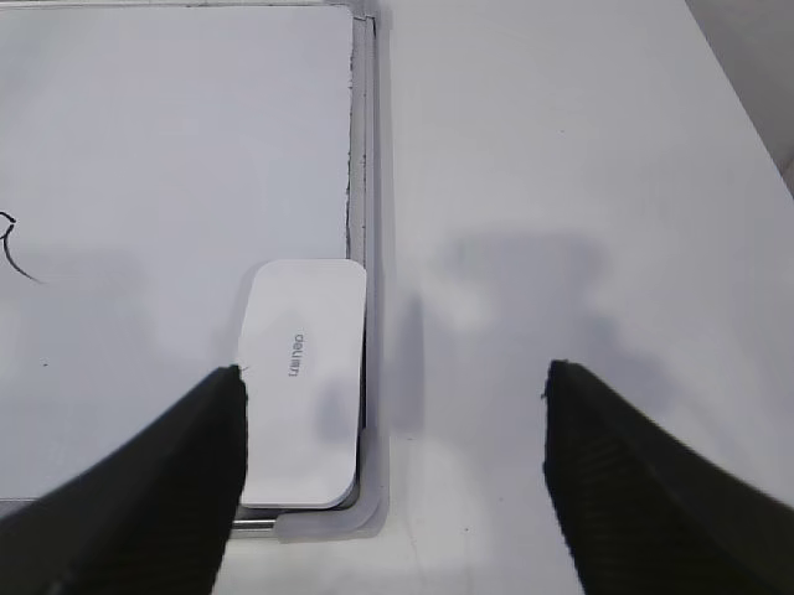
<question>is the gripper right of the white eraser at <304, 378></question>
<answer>Yes.</answer>
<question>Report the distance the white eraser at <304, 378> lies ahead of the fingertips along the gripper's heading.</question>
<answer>About 13.9cm.</answer>
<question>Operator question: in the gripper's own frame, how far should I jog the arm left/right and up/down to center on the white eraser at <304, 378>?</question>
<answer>3.9cm to the left, 8.8cm down.</answer>
